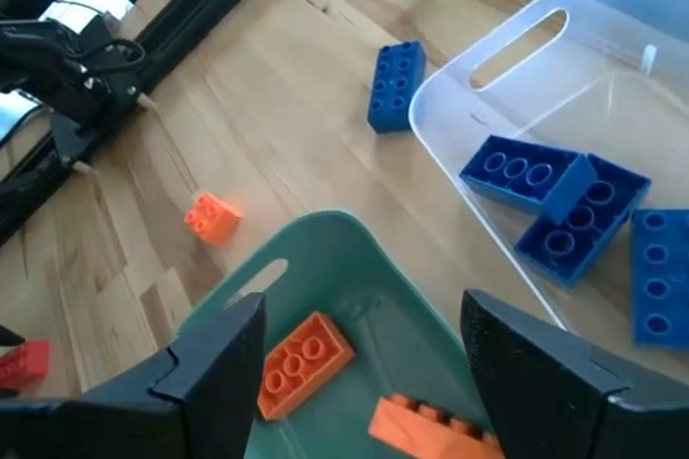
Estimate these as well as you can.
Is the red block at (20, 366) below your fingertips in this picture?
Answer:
yes
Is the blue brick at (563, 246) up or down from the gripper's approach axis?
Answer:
down
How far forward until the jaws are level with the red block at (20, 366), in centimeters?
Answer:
23 centimetres
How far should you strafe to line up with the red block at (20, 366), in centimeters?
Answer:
left: 29 centimetres
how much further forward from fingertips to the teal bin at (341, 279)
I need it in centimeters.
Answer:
15 centimetres
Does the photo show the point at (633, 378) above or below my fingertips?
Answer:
below
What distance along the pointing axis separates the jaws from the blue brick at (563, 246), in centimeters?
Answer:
11 centimetres
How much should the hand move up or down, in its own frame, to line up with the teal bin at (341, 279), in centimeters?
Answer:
down: 7 centimetres
